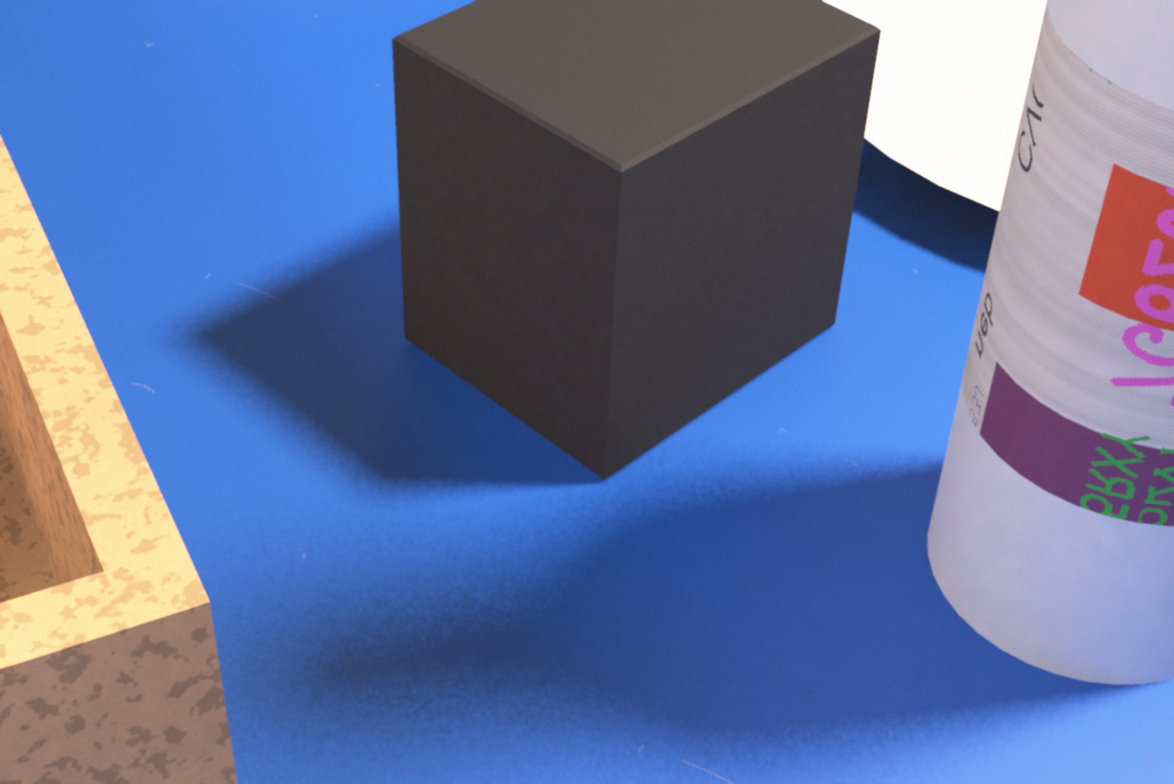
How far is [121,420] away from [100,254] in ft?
0.53

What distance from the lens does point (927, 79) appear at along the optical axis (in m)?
0.47

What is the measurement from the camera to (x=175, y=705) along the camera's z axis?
0.24 m

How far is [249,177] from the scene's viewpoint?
0.43 meters

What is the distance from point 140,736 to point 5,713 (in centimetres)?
2.0

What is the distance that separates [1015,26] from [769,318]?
16.5 cm

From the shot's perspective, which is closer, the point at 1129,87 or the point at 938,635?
the point at 1129,87

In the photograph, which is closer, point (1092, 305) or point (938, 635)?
point (1092, 305)

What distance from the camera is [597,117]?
1.049 feet

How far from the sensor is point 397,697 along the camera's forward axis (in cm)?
31.4

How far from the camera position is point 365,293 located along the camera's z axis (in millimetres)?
399

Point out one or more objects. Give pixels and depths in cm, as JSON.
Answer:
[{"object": "box", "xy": [625, 202], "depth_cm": 31.4}]

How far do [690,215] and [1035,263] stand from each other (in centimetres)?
7.1

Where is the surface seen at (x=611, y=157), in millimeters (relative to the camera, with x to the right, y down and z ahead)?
(4, -40, 310)

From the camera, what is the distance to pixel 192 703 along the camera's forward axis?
24.0cm

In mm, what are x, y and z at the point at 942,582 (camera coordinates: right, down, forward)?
(66, 35, 337)

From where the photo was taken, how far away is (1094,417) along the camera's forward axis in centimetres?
28.6

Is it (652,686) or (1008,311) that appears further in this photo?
(652,686)
